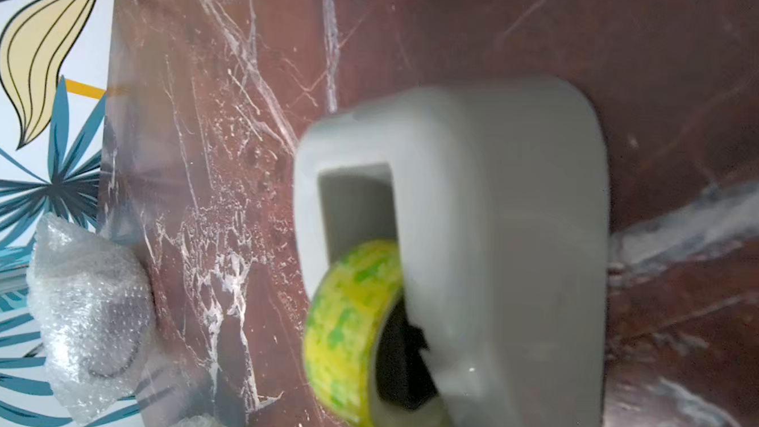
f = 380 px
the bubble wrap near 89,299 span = 19.5 centimeters.
